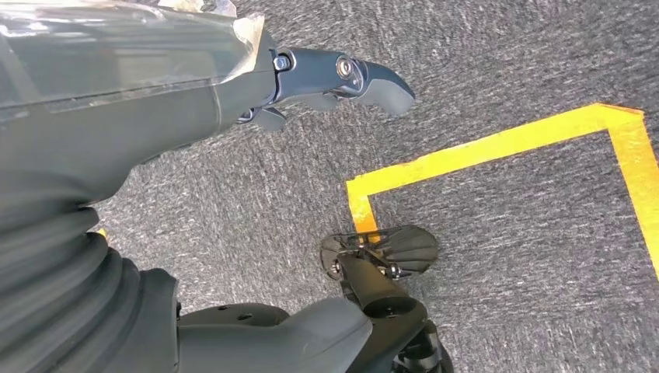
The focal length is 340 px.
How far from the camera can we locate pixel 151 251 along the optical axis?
2.325ft

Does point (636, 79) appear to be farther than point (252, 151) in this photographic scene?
No

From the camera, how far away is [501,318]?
50.3cm

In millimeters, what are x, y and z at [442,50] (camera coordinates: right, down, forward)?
(159, -197, 472)

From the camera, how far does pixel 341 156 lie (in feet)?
1.79

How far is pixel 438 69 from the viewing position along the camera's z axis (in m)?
0.48

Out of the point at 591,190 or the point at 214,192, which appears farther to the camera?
the point at 214,192

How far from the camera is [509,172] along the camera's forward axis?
0.47m

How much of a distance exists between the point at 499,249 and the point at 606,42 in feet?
0.97

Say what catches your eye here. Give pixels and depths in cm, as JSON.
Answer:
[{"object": "grey speckled carpet", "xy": [506, 70], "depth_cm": 45.0}]

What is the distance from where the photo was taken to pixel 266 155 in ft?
1.91

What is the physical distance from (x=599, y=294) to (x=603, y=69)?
29.7 cm

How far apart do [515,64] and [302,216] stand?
1.288 feet

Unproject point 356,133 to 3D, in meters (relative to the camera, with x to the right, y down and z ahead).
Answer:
(0.041, -0.089, 0.531)

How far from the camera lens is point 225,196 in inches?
24.74

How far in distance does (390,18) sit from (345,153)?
0.690 feet

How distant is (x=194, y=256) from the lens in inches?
26.54
